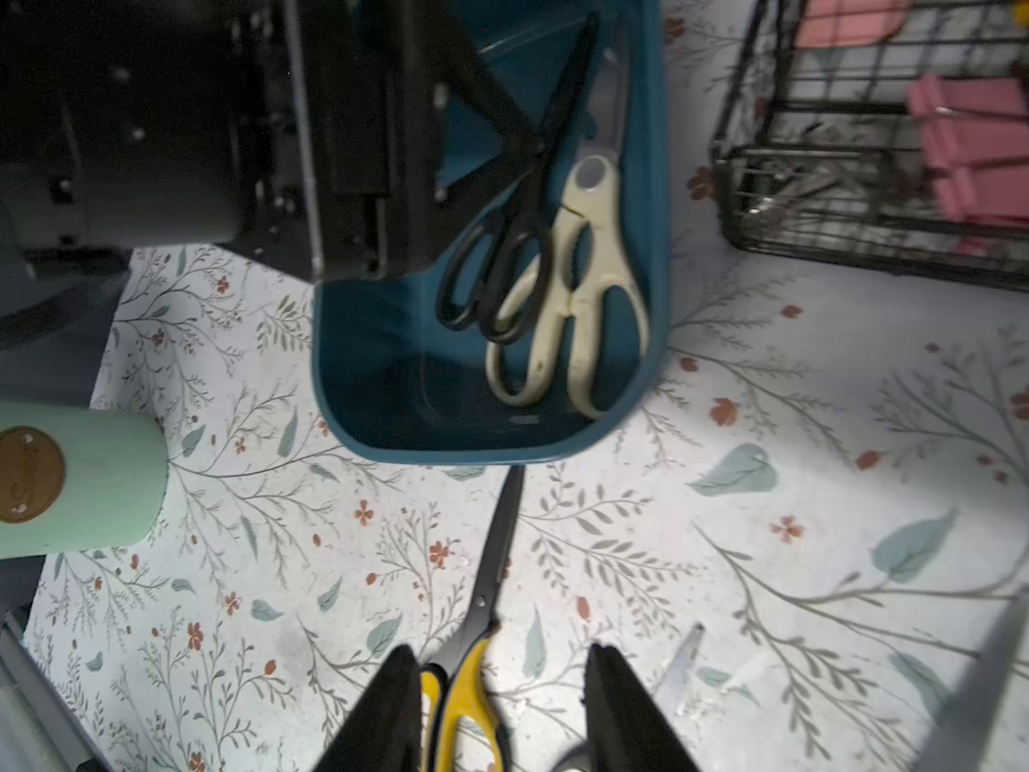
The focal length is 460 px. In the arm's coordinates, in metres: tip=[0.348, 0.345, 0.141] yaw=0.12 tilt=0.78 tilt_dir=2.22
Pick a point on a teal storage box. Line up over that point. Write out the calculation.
Teal storage box: pixel (441, 401)
Spot straight below the gripper: (639, 580)
Error right in the picture ≈ -0.105 m
Error up in the picture ≈ 0.084 m
Picture right, in the arm's axes = (cos(yaw), sin(yaw)) = (cos(0.12), sin(0.12)) = (0.993, 0.120)
Picture up, in the arm's axes = (-sin(yaw), cos(yaw)) = (-0.120, 0.993)
Move = error right · picture right + error up · picture up = -0.105 · (0.993, 0.120) + 0.084 · (-0.120, 0.993) = (-0.114, 0.071) m
New position = tip + move = (0.348, 0.345) + (-0.114, 0.071) = (0.234, 0.416) m
Distance to move = √((-0.114)² + 0.071²) = 0.134 m
Lined up to begin with (within 0.02 m)? 0.134 ≥ 0.02, so no
